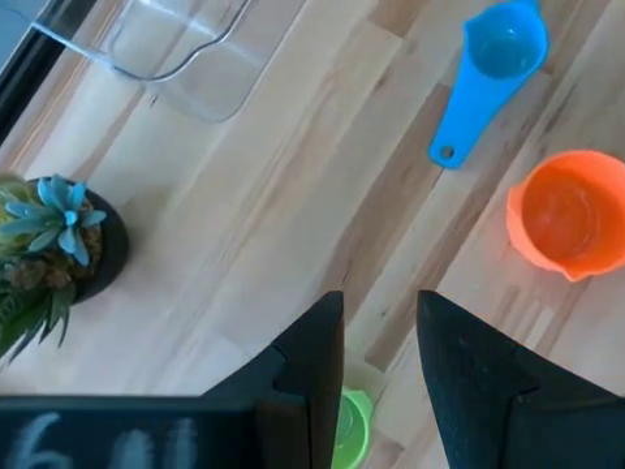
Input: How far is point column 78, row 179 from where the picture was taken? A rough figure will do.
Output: Somewhere near 0.40 meters.
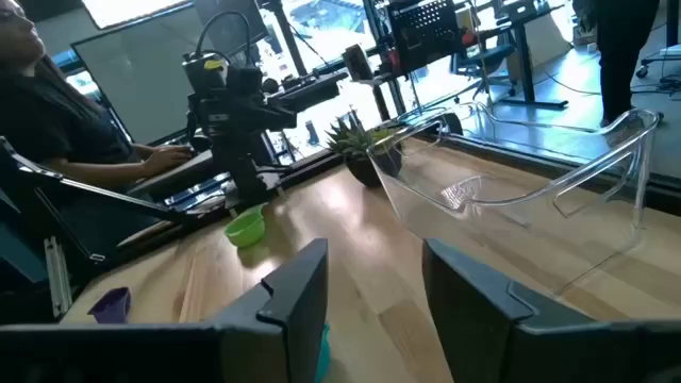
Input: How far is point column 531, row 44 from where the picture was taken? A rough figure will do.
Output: Somewhere near 3.57 meters.
